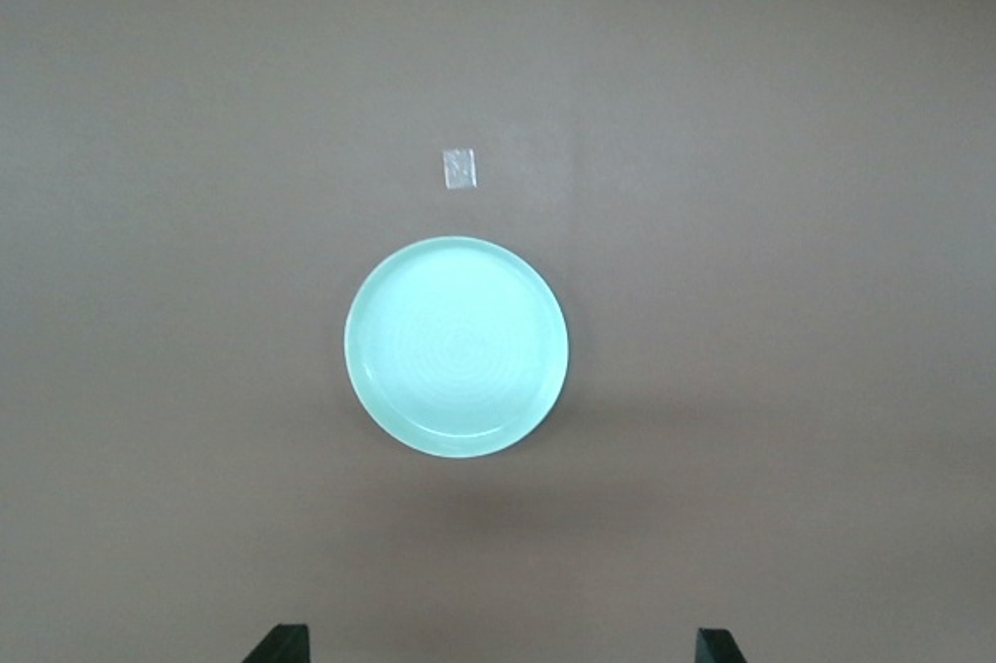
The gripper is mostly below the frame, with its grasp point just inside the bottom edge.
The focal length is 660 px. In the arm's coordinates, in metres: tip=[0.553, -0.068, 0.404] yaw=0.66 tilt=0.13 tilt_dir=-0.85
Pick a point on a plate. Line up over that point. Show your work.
Plate: at (456, 328)
Where the gripper would land: (529, 367)
Offset right in the image ≈ -0.061 m
Offset up in the image ≈ 0.034 m
Image right, in the arm's axes = (cos(yaw), sin(yaw)) = (cos(0.66), sin(0.66)) = (0.790, 0.613)
Image up, in the arm's axes = (-sin(yaw), cos(yaw)) = (-0.613, 0.790)
Move = offset right × image right + offset up × image up = -0.061 × (0.790, 0.613) + 0.034 × (-0.613, 0.790) = (-0.069, -0.011) m
Goal = tip + move = (0.553, -0.068) + (-0.069, -0.011) = (0.484, -0.079) m
Length of the move = √((-0.069)² + (-0.011)²) = 0.070 m
Lined up to begin with (within 0.02 m)? 0.070 ≥ 0.02, so no
